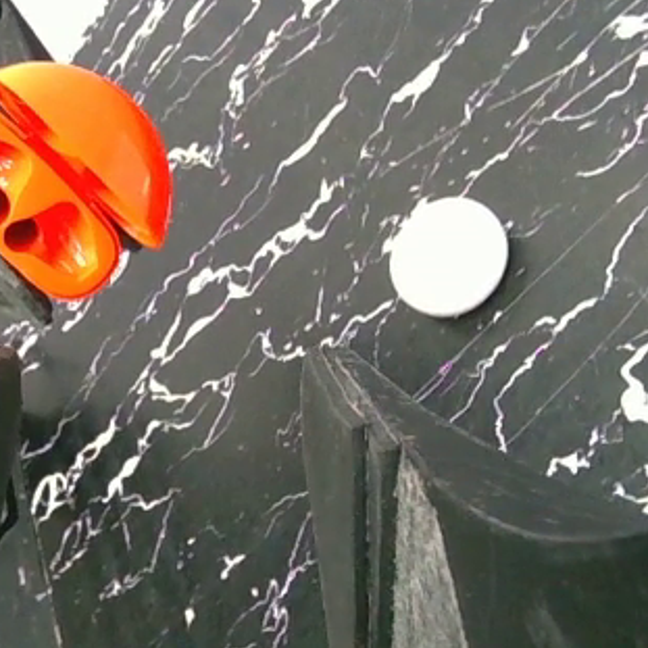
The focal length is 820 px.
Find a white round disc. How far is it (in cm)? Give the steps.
Location: (449, 248)
Endpoints: (449, 198), (449, 317)
Size in the image = 317 - 198 = 119 px
Physical size ≈ 5.0 cm
Distance from the camera = focal length * physical size / size in the image = 820 * 5.0 / 119 = 34.5 cm
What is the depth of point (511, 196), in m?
0.336
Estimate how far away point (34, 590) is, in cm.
48.6
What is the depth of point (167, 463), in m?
0.436
